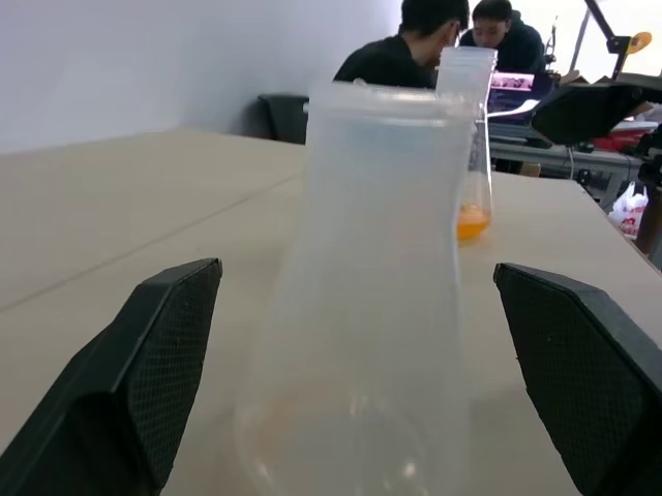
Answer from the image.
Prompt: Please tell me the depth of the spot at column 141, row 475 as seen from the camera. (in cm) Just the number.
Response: 6.3

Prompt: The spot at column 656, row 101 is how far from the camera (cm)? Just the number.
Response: 19.6

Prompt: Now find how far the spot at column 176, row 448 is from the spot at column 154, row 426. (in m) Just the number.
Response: 0.011

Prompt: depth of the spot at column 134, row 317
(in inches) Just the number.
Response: 2.6

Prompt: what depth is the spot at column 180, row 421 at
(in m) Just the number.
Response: 0.074

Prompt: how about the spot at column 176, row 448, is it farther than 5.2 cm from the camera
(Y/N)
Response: Y

